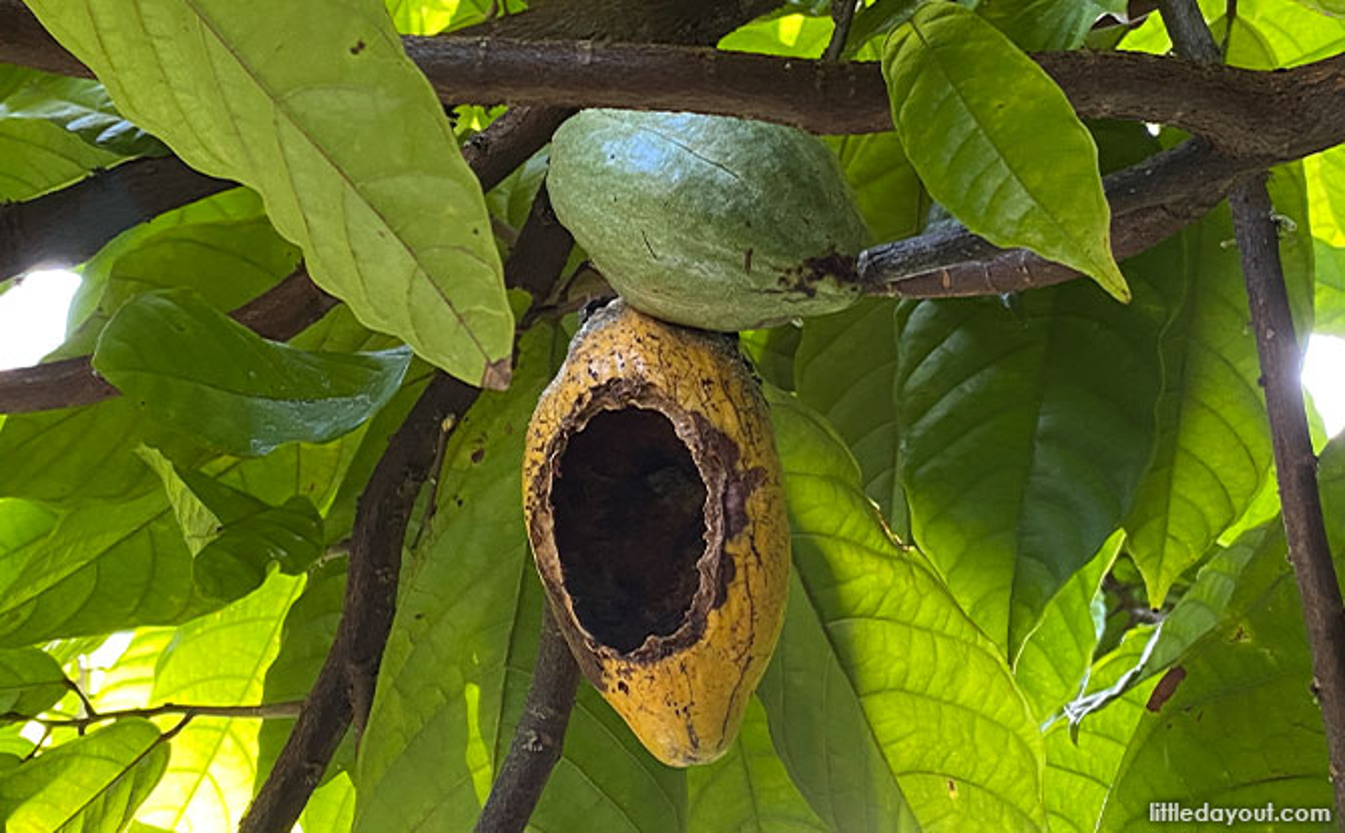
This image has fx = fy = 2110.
How about the large green leaf at pixel (x=1022, y=438), does it exceed 0.2 m across? Format: JSON
Answer:
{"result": false}
How about the yellow cacao pod at pixel (x=661, y=526), does it exceed 0.046 m across? Format: JSON
Answer:
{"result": true}
If you measured the yellow cacao pod at pixel (x=661, y=526) with a tape, what would you get along its longest side in m? Format: JSON
Answer:
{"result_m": 0.162}
Depth reading at the green leaf at pixel (x=1203, y=416) in m? Format: JSON
Answer:
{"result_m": 0.936}
